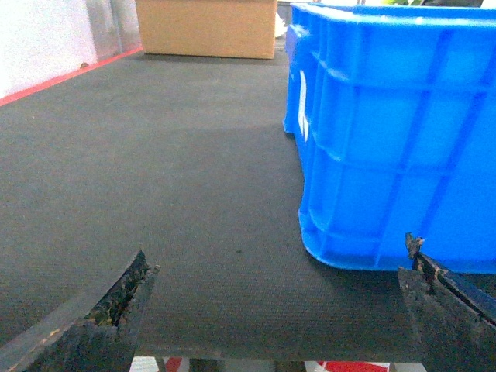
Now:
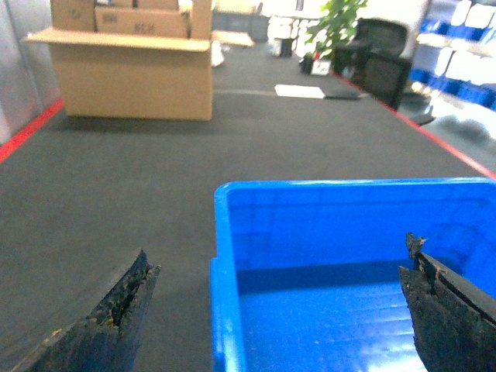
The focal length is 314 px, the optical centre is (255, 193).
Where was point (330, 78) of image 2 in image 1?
hidden
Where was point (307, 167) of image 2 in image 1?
hidden
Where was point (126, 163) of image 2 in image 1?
[196, 75]
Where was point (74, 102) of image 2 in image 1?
[150, 40]
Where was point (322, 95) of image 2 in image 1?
hidden
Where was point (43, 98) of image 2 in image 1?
[124, 43]
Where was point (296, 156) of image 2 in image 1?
hidden
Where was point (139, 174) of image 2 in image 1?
[207, 80]
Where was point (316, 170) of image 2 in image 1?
hidden
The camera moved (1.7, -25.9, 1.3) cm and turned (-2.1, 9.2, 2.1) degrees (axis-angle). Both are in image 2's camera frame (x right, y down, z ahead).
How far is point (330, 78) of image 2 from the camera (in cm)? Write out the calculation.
Same point in image 1: hidden, so can't triangulate
Depth by eye: about 172.3 cm
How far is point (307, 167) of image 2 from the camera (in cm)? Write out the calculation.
Same point in image 1: hidden, so can't triangulate
Depth by eye: about 81.9 cm
